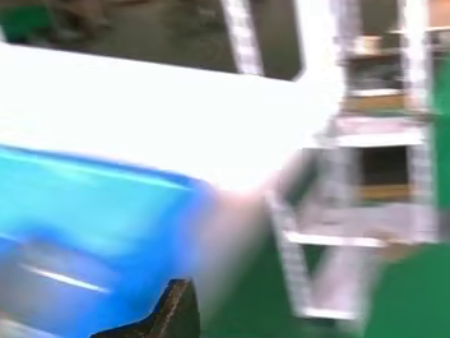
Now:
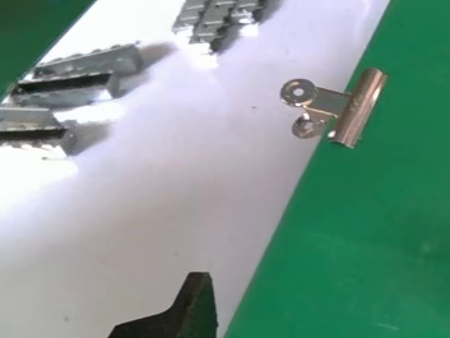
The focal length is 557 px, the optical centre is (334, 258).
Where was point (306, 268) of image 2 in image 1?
out of view
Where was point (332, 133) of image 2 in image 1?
out of view
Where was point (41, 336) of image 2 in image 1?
out of view
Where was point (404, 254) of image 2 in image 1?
out of view
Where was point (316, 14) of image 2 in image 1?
out of view
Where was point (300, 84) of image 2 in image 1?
out of view
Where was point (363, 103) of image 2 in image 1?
out of view
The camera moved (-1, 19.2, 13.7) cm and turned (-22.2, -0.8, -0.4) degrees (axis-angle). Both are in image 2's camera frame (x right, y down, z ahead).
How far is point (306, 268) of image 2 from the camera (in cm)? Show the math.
In image 1: out of view, so can't triangulate
Depth ≈ 29.9 cm
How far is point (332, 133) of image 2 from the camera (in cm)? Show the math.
In image 1: out of view, so can't triangulate
Depth ≈ 35.5 cm
